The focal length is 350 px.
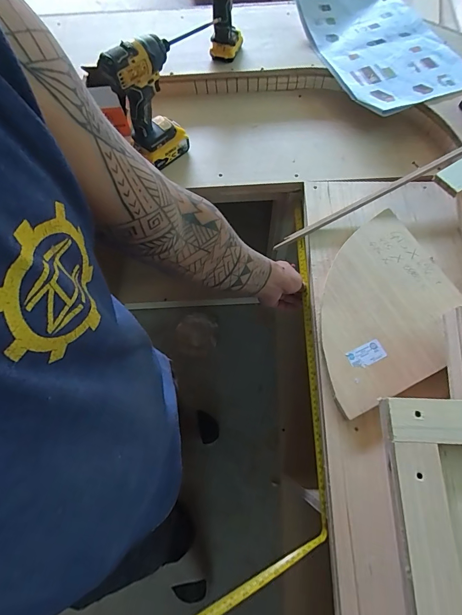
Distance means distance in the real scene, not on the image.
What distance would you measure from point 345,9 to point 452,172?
1.928 feet

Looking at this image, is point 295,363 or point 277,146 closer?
point 277,146

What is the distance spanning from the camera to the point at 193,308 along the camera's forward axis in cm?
141.8

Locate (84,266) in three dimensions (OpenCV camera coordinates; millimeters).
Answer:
(-104, -30, 245)

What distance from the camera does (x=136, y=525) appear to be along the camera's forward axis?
366 millimetres

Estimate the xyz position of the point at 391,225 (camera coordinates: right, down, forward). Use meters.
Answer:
(0.314, -0.165, 0.667)

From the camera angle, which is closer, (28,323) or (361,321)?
(28,323)

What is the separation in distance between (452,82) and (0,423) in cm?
103.6

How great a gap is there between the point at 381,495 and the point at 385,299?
11.89 inches

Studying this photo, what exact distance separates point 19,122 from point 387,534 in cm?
62.9

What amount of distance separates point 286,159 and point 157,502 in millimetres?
684

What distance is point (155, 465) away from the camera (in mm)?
366

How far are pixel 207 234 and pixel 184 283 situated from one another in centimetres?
96.9

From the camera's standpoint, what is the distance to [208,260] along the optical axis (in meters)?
0.425

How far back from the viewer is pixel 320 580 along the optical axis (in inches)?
40.68

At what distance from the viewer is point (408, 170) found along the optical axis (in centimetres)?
70.6

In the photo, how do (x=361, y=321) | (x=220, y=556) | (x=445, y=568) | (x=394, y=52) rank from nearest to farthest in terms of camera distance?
1. (x=445, y=568)
2. (x=361, y=321)
3. (x=394, y=52)
4. (x=220, y=556)

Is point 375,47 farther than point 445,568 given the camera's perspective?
Yes

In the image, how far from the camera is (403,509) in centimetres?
42.1

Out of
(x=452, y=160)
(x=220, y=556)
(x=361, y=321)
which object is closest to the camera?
(x=361, y=321)

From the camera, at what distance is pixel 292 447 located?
1206mm

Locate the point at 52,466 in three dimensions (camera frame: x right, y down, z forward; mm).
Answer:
(-114, 99, 235)

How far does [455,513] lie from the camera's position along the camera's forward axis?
0.420 m
